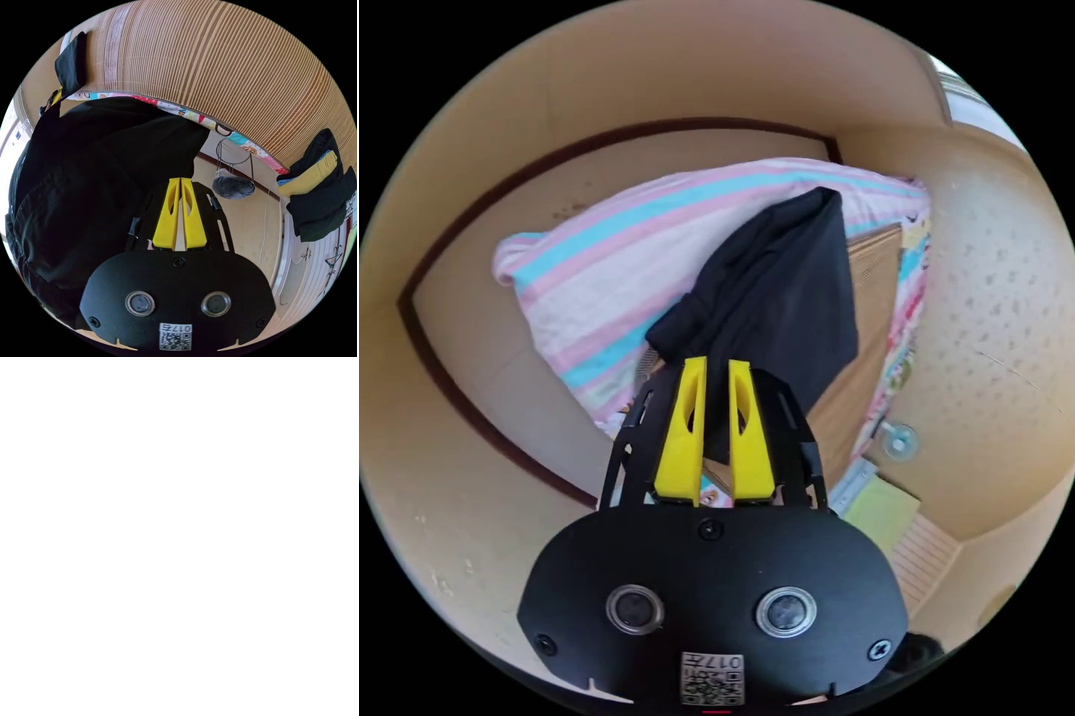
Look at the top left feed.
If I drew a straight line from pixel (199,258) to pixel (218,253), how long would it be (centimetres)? Around 1.1 centimetres, point to point.
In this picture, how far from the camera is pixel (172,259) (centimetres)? Close to 4.5 centimetres.
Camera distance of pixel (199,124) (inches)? It's 17.8 inches away.
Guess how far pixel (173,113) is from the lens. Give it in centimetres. It's roughly 44.5 centimetres from the lens.
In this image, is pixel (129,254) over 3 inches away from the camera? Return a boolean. false
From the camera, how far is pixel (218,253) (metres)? Approximately 0.047 metres.
